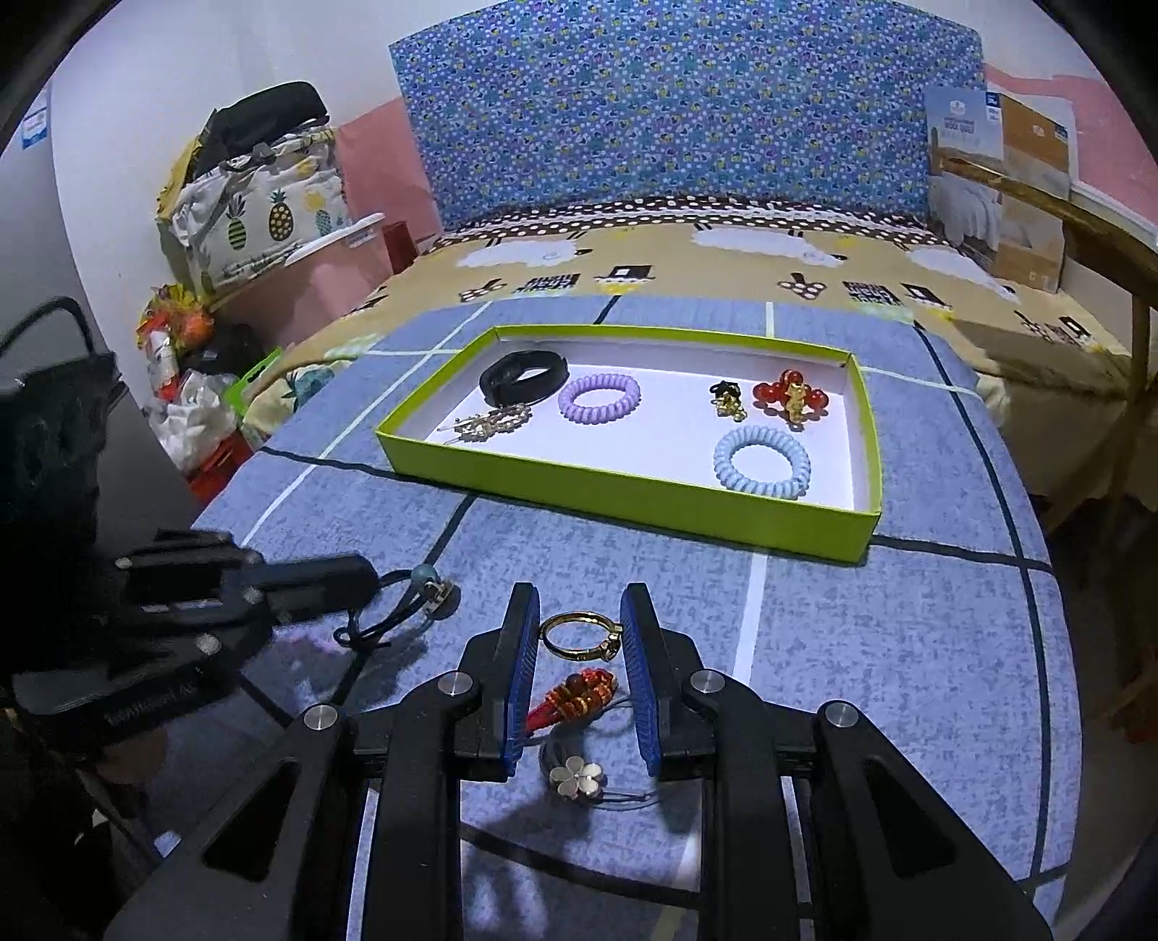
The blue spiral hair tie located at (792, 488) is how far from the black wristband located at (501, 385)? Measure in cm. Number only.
19.7
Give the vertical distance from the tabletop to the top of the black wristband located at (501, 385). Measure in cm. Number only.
1.7
